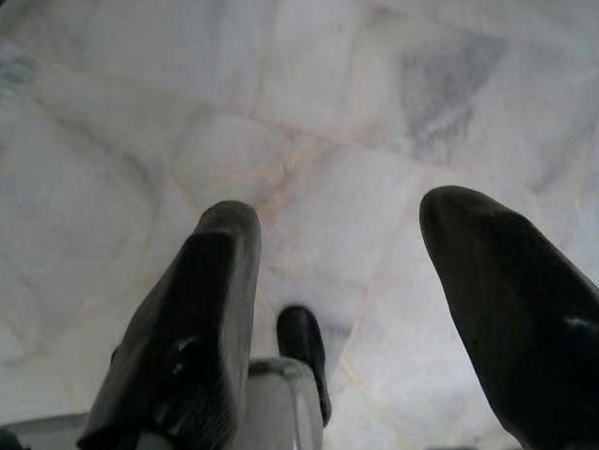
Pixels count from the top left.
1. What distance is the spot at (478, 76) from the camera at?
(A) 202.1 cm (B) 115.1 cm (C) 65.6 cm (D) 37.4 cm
C
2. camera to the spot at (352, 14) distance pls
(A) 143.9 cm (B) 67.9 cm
B
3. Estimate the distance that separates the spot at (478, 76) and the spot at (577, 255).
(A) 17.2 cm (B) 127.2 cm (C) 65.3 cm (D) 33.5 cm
D
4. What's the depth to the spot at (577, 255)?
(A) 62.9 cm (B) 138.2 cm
A
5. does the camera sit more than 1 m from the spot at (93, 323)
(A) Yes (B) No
B
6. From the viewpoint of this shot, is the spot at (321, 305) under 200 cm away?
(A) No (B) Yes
B
